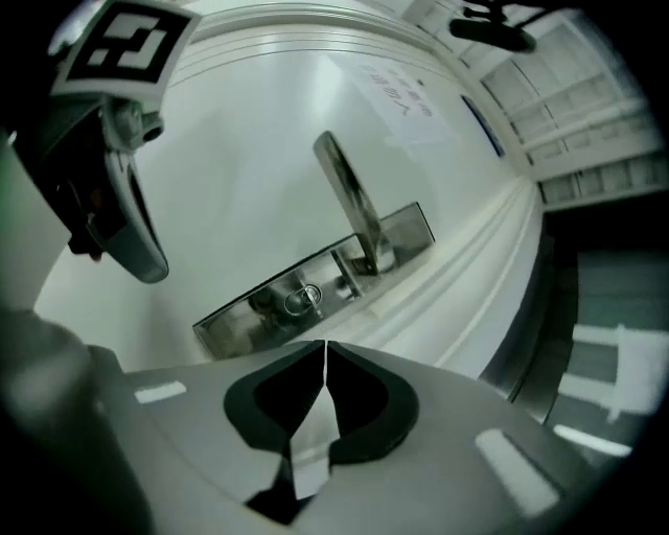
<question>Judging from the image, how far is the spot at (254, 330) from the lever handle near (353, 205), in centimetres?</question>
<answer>15.7 centimetres</answer>
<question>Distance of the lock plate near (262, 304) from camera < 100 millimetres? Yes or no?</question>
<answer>no</answer>
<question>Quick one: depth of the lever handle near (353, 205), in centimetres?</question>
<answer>12.2 centimetres</answer>
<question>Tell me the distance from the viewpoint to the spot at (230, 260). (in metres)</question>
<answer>0.155 metres</answer>
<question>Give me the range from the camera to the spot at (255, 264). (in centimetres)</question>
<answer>16.2 centimetres</answer>
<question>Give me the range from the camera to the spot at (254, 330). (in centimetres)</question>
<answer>15.0 centimetres</answer>
